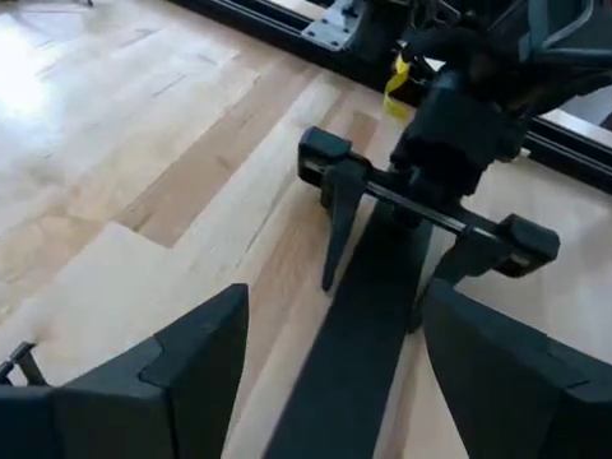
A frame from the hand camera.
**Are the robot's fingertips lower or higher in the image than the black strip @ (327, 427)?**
Higher.

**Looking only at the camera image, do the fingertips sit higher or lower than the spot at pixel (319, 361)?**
Higher.

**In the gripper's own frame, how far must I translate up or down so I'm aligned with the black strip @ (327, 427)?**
4.9 inches down.

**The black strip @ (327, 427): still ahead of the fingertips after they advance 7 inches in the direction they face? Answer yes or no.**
No.

